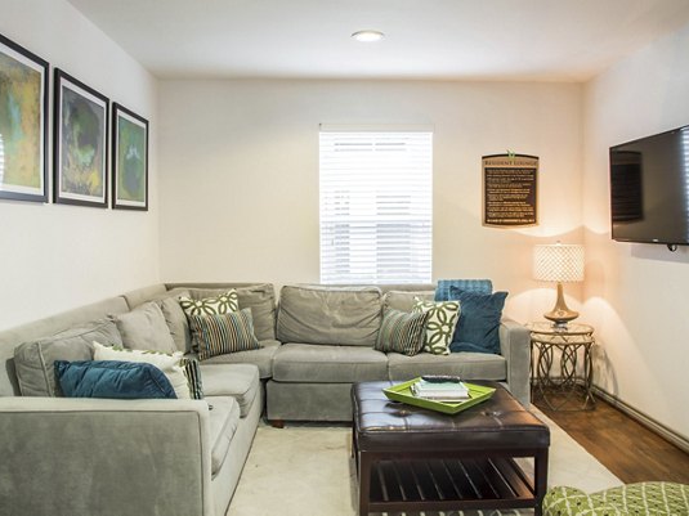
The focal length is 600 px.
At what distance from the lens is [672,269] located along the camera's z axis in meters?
3.61

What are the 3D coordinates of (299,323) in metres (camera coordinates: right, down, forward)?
(-0.33, 0.48, 4.34)

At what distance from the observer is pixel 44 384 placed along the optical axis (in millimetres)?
2327

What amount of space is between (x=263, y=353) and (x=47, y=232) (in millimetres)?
1571

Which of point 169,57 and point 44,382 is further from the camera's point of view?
point 169,57

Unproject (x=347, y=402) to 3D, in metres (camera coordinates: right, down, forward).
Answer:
(0.02, 0.92, 3.82)

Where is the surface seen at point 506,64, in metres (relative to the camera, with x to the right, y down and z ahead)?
(1.17, -1.39, 4.32)

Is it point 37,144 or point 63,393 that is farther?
point 37,144

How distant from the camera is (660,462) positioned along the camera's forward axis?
3.33m

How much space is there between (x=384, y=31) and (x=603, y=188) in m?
2.14

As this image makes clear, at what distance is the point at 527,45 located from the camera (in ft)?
12.7

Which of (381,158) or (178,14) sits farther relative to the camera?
(381,158)

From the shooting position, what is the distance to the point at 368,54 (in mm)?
4042

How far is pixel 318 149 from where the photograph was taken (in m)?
4.77

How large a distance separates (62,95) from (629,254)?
3.65 m

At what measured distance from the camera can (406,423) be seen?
8.63 ft

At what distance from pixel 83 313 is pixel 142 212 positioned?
1.45m

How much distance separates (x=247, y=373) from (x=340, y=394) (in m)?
0.68

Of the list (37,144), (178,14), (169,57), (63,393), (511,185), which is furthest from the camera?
(511,185)

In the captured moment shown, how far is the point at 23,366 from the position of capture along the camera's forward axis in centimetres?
233

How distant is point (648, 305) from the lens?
153 inches

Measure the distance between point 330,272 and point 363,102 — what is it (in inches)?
54.7

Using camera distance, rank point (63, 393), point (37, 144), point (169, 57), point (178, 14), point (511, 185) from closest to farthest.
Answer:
point (63, 393)
point (37, 144)
point (178, 14)
point (169, 57)
point (511, 185)
